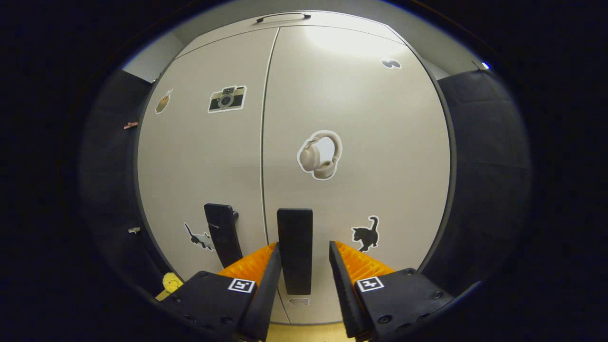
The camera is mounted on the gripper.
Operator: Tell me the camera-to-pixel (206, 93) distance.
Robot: roughly 15 cm
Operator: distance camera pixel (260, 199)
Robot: roughly 16 cm
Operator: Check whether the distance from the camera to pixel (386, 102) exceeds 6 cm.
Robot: yes
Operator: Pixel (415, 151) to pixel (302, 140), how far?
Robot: roughly 14 cm
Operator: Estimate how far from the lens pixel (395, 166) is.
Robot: roughly 16 cm
